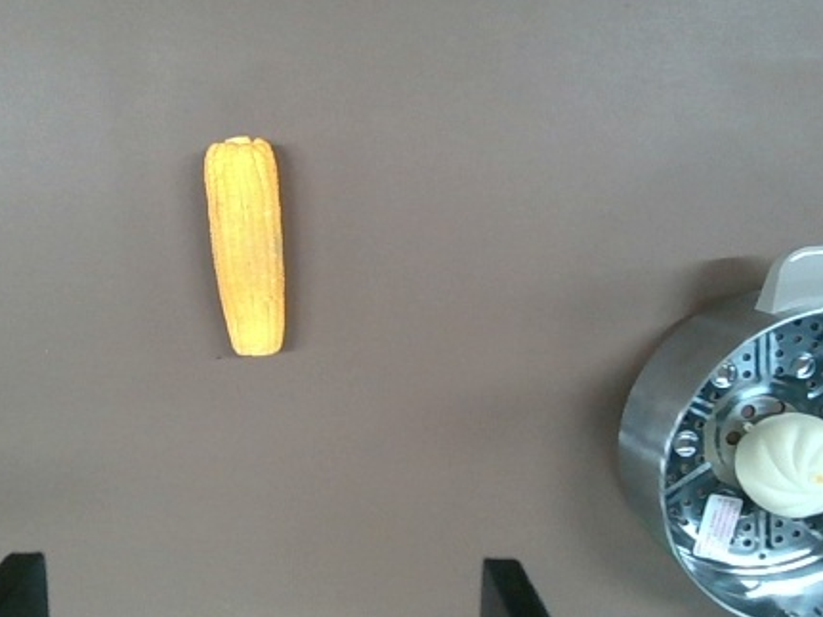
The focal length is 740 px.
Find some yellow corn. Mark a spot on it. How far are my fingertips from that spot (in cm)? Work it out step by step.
Where the fingertips would meet: pixel (271, 575), depth ~ 16.4 cm
Yellow corn: pixel (241, 165), depth ~ 49.8 cm
Forward = object depth - fingertip depth = 49.8 - 16.4 = 33.4 cm
Right of the fingertips ~ -4.2 cm
Down from the fingertips ~ -15.5 cm
Total distance = sqrt(forward**2 + right**2 + down**2) = sqrt(33.4**2 + (-4.2)**2 + (-15.5)**2) = 37.1 cm
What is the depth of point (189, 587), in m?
0.603
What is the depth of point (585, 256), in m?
0.555
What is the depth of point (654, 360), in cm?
56.1
